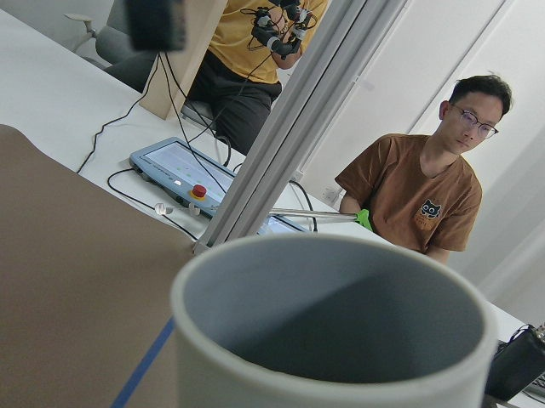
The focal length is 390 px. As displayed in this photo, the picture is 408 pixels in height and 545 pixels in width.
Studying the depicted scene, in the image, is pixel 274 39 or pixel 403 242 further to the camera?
pixel 403 242

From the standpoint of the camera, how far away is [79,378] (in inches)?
13.64

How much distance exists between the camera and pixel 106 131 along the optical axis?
3.104 feet

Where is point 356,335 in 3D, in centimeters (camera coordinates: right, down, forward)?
(3.1, 5.0, 14.9)

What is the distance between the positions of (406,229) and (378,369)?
1.46 meters

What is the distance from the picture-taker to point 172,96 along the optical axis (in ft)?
3.75

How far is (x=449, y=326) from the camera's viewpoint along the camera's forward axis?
0.12 metres

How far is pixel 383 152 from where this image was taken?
1465mm

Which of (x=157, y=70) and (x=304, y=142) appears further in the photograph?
(x=157, y=70)

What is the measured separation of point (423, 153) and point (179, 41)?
4.382 ft

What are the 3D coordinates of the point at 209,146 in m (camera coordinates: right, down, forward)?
(-0.189, -0.167, 1.170)

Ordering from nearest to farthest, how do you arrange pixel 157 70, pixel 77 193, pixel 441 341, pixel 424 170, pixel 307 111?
pixel 441 341 < pixel 307 111 < pixel 77 193 < pixel 157 70 < pixel 424 170

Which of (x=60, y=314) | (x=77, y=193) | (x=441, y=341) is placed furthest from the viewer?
(x=77, y=193)

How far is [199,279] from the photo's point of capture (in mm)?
121

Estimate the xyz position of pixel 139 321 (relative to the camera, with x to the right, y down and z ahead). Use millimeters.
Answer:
(-145, 129, 426)

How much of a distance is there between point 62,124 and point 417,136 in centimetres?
118.1

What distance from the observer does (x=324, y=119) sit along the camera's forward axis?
17.89 inches

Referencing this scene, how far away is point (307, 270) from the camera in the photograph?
14.6cm

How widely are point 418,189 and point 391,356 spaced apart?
1409 millimetres

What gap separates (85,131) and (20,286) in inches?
23.29

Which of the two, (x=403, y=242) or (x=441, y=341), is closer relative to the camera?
(x=441, y=341)

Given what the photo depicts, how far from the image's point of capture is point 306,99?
17.69 inches

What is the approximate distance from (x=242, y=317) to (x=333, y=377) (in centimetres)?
4.7
